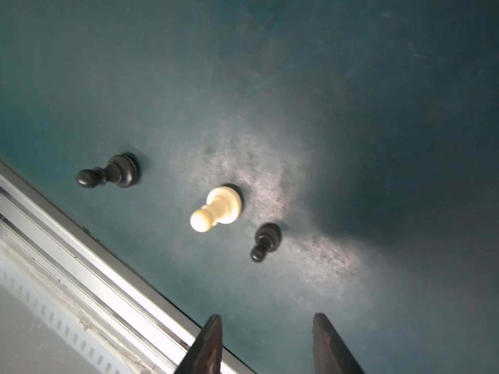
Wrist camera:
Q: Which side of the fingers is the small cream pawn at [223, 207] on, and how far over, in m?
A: 0.022 left
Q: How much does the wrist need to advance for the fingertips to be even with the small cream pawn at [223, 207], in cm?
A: 5.4
